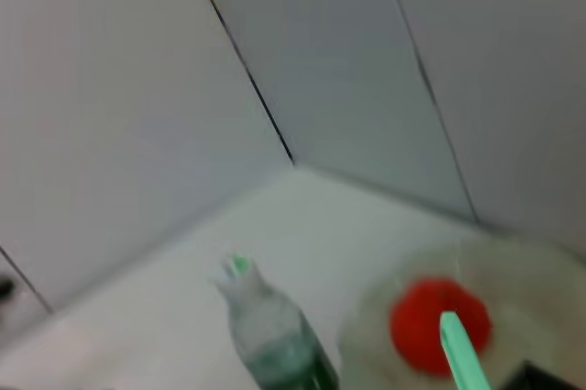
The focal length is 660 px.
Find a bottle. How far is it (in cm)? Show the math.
Position in the image: (278, 347)
Opposite edges: (242, 359), (306, 320)
Span in the image = √((306 - 242)² + (359 - 320)²) = 75 px
Physical span ≈ 5.6 cm
Depth = focal length × physical span / span in the image = 660 × 5.6 / 75 = 49.3 cm
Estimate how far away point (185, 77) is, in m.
0.936
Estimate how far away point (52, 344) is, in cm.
81.8
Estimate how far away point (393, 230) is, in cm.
76.3
